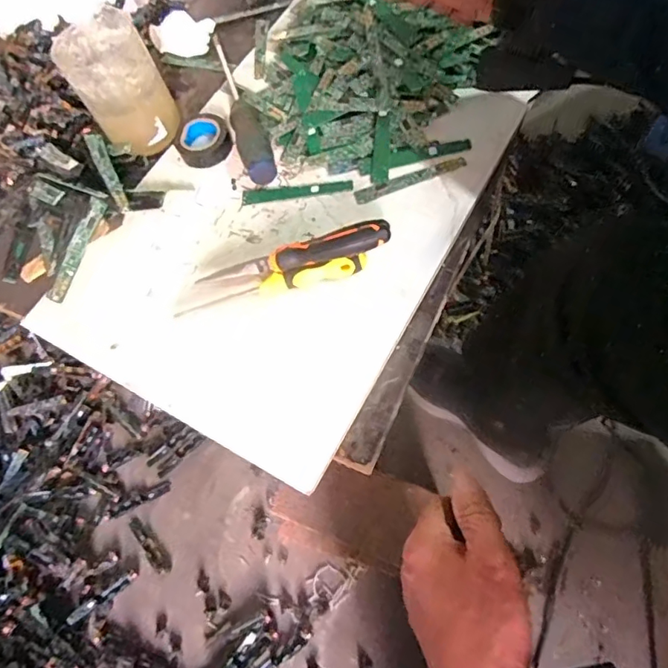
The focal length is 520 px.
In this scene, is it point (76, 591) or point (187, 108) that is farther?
point (76, 591)

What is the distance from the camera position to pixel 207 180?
0.480 metres

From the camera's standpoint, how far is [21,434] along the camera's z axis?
2.780ft

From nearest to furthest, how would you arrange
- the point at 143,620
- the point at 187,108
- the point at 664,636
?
the point at 187,108, the point at 664,636, the point at 143,620

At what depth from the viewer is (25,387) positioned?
0.879 meters

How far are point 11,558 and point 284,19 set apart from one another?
779 mm

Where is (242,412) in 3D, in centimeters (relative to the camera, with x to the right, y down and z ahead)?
(-6.6, 5.7, 38.0)

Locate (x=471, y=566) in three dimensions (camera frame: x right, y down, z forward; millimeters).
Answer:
(73, 122, 273)

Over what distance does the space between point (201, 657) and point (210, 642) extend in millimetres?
21

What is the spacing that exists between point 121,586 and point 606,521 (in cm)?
68.1

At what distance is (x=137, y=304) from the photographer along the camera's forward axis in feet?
1.431

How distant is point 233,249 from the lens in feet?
1.456

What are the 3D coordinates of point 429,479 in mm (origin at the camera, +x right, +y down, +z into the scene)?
(139, 211, 756)

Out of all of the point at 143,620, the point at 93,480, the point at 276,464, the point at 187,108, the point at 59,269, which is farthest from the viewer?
the point at 93,480

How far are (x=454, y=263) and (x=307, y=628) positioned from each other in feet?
1.793

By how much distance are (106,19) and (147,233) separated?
187 mm

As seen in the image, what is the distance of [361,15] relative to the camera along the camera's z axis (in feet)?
1.550

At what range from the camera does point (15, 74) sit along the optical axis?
44.99 inches

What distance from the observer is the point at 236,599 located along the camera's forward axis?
730mm

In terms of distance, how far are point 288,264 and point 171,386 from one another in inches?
5.00

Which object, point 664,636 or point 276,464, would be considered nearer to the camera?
point 276,464

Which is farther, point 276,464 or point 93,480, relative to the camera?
point 93,480

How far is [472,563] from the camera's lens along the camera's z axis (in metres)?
0.275
